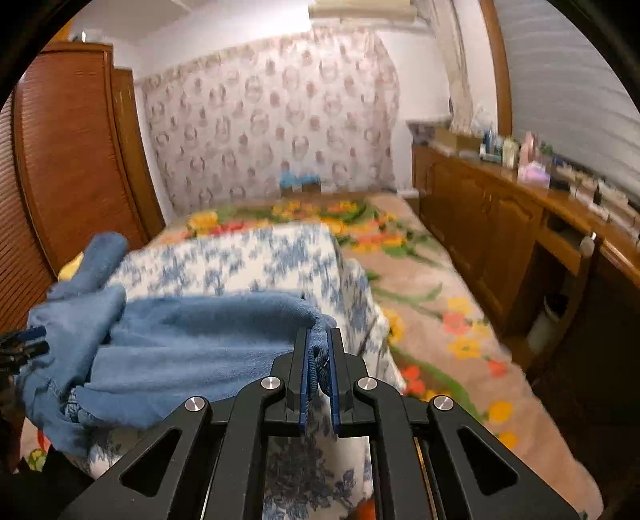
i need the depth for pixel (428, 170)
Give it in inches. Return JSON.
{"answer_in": 64.2}
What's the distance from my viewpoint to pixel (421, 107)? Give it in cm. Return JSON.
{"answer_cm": 164.4}
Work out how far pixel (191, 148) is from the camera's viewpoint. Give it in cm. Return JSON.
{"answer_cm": 188.5}
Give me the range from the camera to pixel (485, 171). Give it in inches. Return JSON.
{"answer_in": 38.1}
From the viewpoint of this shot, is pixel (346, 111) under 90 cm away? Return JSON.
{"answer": false}
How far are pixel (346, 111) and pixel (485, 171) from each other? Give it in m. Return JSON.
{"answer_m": 1.269}
